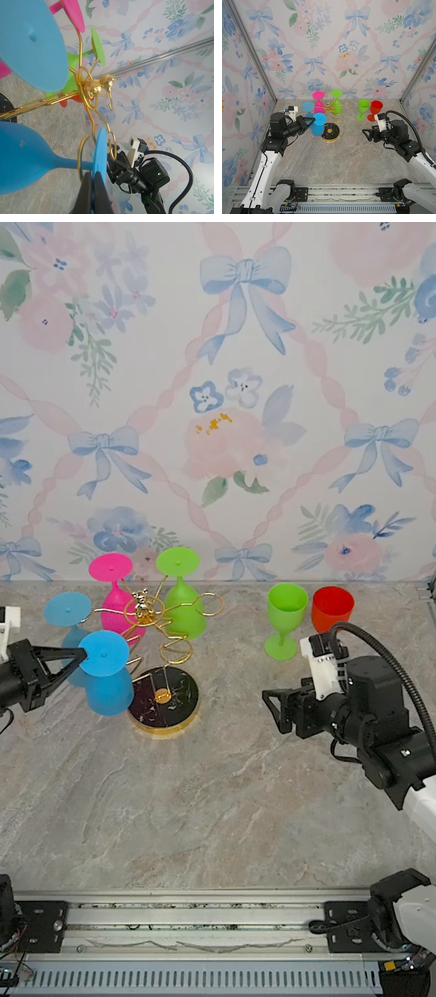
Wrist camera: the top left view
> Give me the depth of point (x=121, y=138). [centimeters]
85 cm
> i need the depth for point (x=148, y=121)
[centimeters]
83 cm
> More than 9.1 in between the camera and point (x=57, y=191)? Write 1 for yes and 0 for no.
1
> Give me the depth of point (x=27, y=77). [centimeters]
6 cm
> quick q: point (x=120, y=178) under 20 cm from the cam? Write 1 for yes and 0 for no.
0
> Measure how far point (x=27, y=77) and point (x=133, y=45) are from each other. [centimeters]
77 cm
